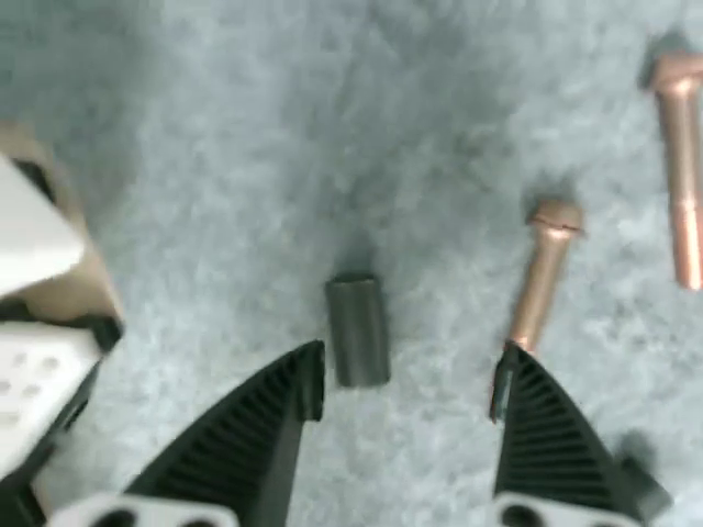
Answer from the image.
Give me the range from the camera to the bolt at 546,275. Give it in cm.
The depth is 15.3 cm.

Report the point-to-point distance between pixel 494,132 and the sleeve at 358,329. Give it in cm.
Straight line: 7.2 cm.

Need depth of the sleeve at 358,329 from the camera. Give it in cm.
It's 14.7 cm away.

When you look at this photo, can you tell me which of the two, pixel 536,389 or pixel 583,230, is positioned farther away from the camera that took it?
Pixel 583,230, I'd say.

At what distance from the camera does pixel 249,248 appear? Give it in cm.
15.3 cm or so.

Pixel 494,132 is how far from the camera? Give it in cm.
About 15.0 cm.

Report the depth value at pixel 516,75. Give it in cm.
Its depth is about 14.8 cm.

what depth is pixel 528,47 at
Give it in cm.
Depth: 14.7 cm.

